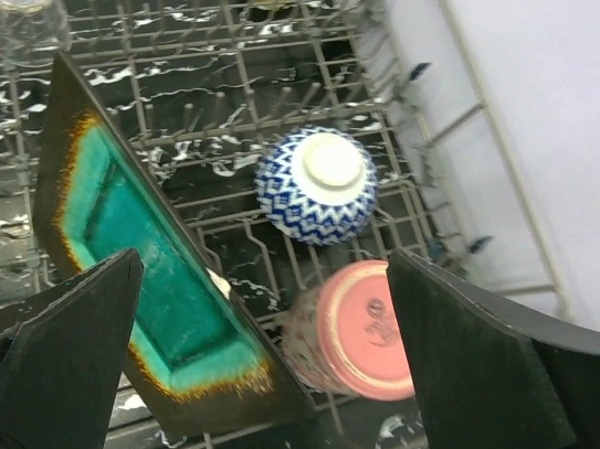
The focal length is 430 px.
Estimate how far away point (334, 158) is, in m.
0.37
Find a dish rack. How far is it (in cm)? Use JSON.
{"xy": [234, 72], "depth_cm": 48.9}
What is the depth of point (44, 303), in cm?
9.6
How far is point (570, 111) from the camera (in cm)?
29.5
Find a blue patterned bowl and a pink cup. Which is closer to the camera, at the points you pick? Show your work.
Blue patterned bowl: pixel (315, 181), depth: about 36.3 cm
Pink cup: pixel (343, 344), depth: about 26.2 cm
Comparison: 26.2 < 36.3
Closer to the camera: pink cup
